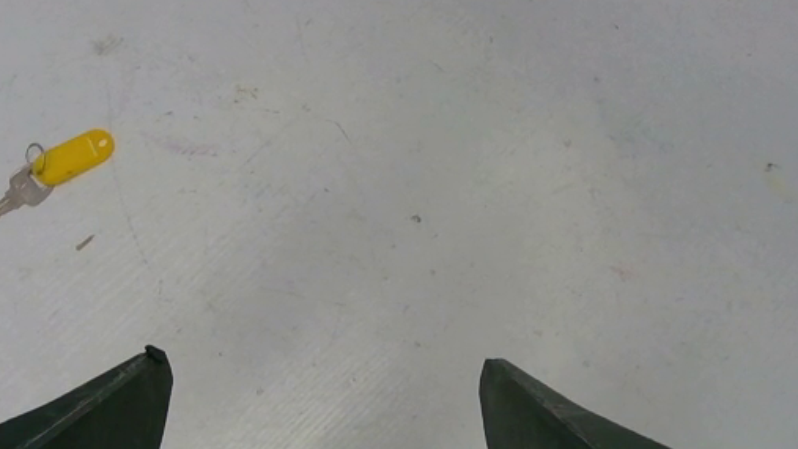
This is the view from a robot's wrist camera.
Would nudging the camera leftward bring the yellow key located at (66, 161) closer to the middle of the view?
Yes

Within the frame, could more equal-width items be lined up side by side to the left of the yellow key located at (66, 161) than to its right?
No

